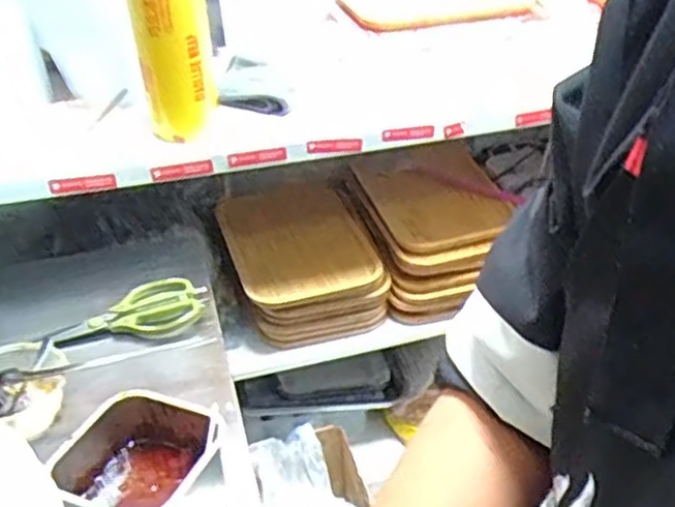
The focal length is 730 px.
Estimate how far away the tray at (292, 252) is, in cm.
135.6
